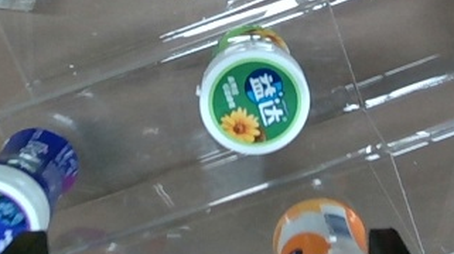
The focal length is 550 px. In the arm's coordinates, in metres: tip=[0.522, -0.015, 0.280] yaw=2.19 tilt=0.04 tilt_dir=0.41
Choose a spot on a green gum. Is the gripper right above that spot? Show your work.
Green gum: pixel (255, 92)
Going straight down, the gripper lands at: (231, 115)
Error right in the image: about 0.012 m
Error up in the image: about 0.011 m
Image right, in the arm's axes = (cos(yaw), sin(yaw)) = (cos(2.19), sin(2.19)) = (-0.580, 0.814)
Image up, in the arm's axes = (-sin(yaw), cos(yaw)) = (-0.814, -0.580)
Move = error right * image right + error up * image up = 0.012 * (-0.580, 0.814) + 0.011 * (-0.814, -0.580) = (-0.016, 0.003) m
Target = tip + move = (0.522, -0.015) + (-0.016, 0.003) = (0.506, -0.012) m
Length of the move = sqrt((-0.016)^2 + 0.003^2) = 0.016 m
Lined up (within 0.02 m)? 0.016 < 0.02, so yes
